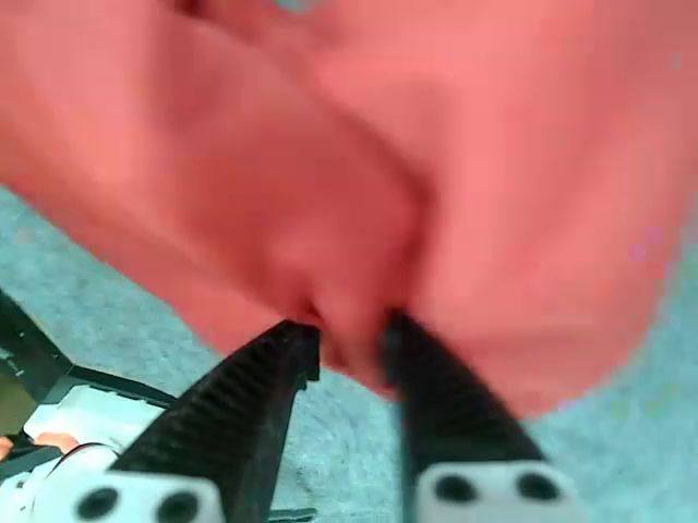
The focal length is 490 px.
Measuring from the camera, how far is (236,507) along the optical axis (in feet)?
0.251

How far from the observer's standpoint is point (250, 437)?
0.294 feet

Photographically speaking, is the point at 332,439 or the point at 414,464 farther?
the point at 332,439

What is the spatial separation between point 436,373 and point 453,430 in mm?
19

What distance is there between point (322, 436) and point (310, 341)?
13.7 cm

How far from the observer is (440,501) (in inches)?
2.87

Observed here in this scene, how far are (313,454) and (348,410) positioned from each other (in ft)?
0.159

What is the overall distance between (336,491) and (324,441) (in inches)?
2.11

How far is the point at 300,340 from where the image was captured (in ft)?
0.405

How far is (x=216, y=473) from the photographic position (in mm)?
81

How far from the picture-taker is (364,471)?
0.263 metres

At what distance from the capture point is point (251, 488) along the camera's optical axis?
86 mm

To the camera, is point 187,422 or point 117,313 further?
point 117,313

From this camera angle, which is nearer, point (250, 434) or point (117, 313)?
point (250, 434)

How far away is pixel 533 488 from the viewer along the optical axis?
2.95 inches

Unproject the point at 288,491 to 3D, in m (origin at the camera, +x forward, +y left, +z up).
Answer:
(0.292, 0.032, -0.139)

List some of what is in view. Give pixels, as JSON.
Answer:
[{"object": "red shirt", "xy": [360, 162]}]

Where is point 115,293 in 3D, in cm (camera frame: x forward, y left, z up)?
(19.7, 9.0, -1.5)
